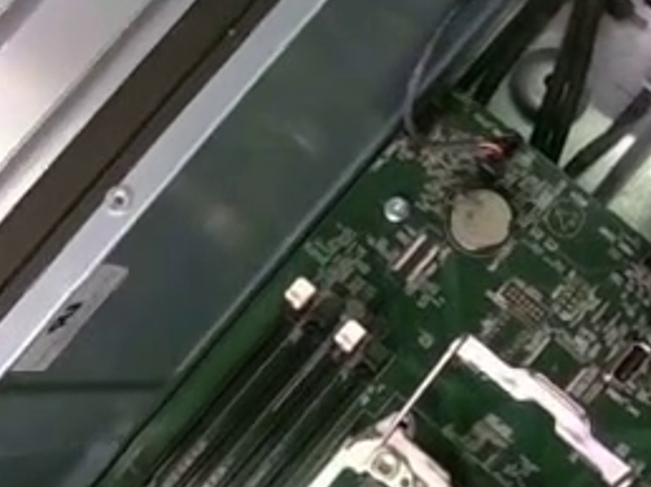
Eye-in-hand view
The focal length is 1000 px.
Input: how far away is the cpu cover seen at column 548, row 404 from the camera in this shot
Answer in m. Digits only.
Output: 0.288
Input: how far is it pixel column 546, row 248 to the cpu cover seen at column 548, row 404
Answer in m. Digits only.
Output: 0.055
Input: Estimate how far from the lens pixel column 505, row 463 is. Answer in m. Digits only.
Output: 0.311
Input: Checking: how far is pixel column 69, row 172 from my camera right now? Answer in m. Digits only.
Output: 0.186
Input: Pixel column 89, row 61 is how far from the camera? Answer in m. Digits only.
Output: 0.380
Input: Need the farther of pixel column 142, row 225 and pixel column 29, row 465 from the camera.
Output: pixel column 29, row 465
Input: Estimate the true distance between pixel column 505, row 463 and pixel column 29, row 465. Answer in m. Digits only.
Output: 0.141
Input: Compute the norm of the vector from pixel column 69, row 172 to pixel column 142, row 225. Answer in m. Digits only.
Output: 0.016
